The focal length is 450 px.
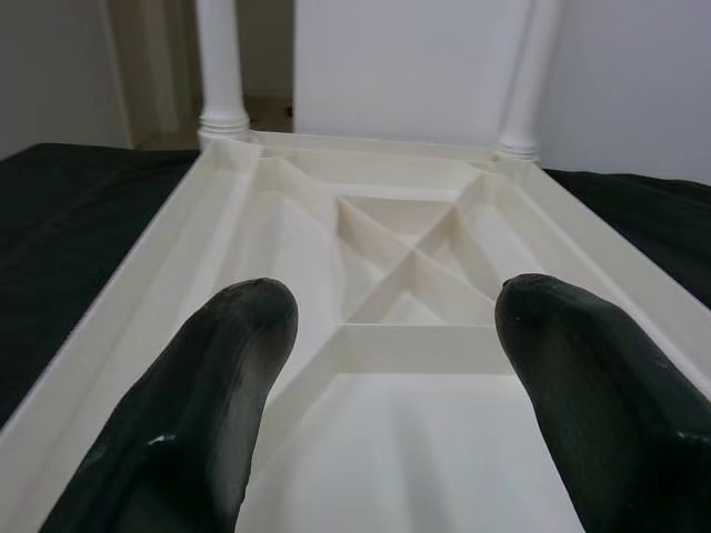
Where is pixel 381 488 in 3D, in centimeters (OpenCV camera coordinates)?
(0.8, 8.8, 17.8)

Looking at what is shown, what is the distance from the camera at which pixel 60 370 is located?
0.176 meters

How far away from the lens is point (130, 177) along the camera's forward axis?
16.49 inches

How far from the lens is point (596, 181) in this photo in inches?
20.39

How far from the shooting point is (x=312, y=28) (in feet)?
1.483

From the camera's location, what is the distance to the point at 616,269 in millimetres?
320

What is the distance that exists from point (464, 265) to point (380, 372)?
130mm

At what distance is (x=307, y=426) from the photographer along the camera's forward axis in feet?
0.654

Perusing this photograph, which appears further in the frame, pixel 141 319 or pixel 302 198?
pixel 302 198

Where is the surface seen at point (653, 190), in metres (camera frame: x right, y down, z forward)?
(0.335, -0.087, 0.514)

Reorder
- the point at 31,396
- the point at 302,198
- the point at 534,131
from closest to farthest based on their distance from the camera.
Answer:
the point at 31,396, the point at 302,198, the point at 534,131

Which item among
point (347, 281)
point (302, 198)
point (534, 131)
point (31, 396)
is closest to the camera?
point (31, 396)

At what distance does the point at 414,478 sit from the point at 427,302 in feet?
0.417

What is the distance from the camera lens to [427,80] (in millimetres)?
485

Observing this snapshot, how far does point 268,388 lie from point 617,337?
0.198 feet

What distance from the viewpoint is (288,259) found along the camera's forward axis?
12.05 inches

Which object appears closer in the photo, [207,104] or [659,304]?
[659,304]

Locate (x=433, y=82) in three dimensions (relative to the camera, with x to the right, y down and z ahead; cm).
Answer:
(7.9, -19.8, 48.6)

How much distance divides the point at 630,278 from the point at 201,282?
28.3 centimetres

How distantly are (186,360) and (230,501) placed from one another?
0.022 meters

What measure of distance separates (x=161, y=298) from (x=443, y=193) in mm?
294

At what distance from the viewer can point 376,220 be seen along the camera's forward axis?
0.365 m
